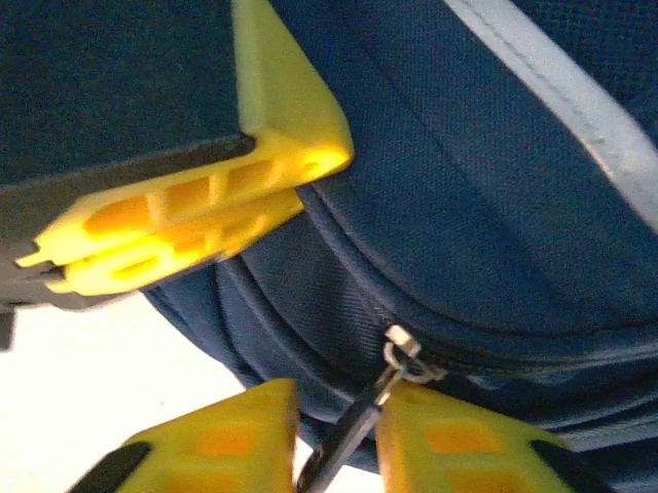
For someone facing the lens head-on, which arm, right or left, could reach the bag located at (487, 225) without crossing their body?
left
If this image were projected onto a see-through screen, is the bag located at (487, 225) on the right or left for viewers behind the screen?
left
